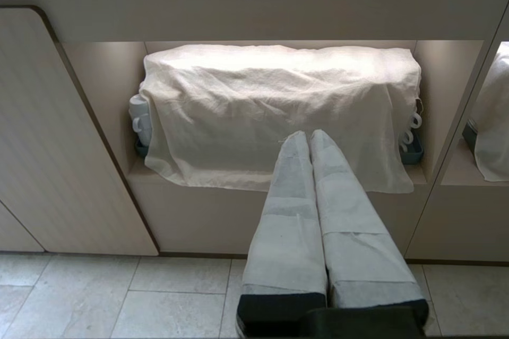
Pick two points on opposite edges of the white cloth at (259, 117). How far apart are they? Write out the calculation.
Actual span ≈ 67.2 cm
Edges: (151, 116), (410, 120)
Span in the image = √((410 - 151)² + (120 - 116)²) = 259 px
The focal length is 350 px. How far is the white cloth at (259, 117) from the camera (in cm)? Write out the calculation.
Depth = focal length × actual span / span in the image = 350 × 67.2 / 259 = 90.8 cm
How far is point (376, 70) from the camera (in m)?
0.89
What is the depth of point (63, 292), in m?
1.15
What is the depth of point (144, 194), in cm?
99.0
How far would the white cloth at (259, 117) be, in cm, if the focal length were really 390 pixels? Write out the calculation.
Depth = focal length × actual span / span in the image = 390 × 67.2 / 259 = 101.2 cm
